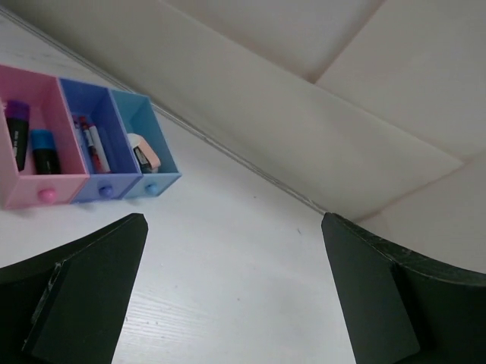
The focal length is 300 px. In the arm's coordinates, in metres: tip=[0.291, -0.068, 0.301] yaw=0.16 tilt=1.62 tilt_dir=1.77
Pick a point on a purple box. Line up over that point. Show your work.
Purple box: pixel (106, 113)
Going straight down, the gripper lands at: (52, 343)
Error right in the image ≈ -0.062 m (measured parallel to the ground, though from here the point appears right of the landing spot)
Error up in the image ≈ 0.314 m
Image right, in the arm's axes = (cos(yaw), sin(yaw)) = (cos(0.16), sin(0.16)) = (0.987, 0.159)
Image up, in the arm's axes = (-sin(yaw), cos(yaw)) = (-0.159, 0.987)
Move = error right × image right + error up × image up = -0.062 × (0.987, 0.159) + 0.314 × (-0.159, 0.987) = (-0.111, 0.300) m
New position = tip + move = (0.291, -0.068) + (-0.111, 0.300) = (0.180, 0.232) m
Length of the move = √((-0.111)² + 0.300²) = 0.320 m
Lined up before the move (within 0.02 m)? 0.320 ≥ 0.02, so no
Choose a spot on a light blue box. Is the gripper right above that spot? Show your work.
Light blue box: pixel (156, 140)
Going straight down, the gripper lands at: (52, 343)
Error right in the image ≈ 0.026 m
Error up in the image ≈ 0.318 m
Image right, in the arm's axes = (cos(yaw), sin(yaw)) = (cos(0.16), sin(0.16)) = (0.987, 0.159)
Image up, in the arm's axes = (-sin(yaw), cos(yaw)) = (-0.159, 0.987)
Move = error right × image right + error up × image up = 0.026 × (0.987, 0.159) + 0.318 × (-0.159, 0.987) = (-0.025, 0.318) m
New position = tip + move = (0.291, -0.068) + (-0.025, 0.318) = (0.266, 0.250) m
Length of the move = √((-0.025)² + 0.318²) = 0.319 m
Lined up (within 0.02 m)? 0.319 ≥ 0.02, so no
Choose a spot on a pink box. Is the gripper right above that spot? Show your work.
Pink box: pixel (56, 98)
Going straight down, the gripper lands at: (52, 343)
Error right in the image ≈ -0.126 m
Error up in the image ≈ 0.275 m
Image right, in the arm's axes = (cos(yaw), sin(yaw)) = (cos(0.16), sin(0.16)) = (0.987, 0.159)
Image up, in the arm's axes = (-sin(yaw), cos(yaw)) = (-0.159, 0.987)
Move = error right × image right + error up × image up = -0.126 × (0.987, 0.159) + 0.275 × (-0.159, 0.987) = (-0.168, 0.251) m
New position = tip + move = (0.291, -0.068) + (-0.168, 0.251) = (0.123, 0.183) m
Length of the move = √((-0.168)² + 0.251²) = 0.302 m
Lined up (within 0.02 m)? 0.302 ≥ 0.02, so no
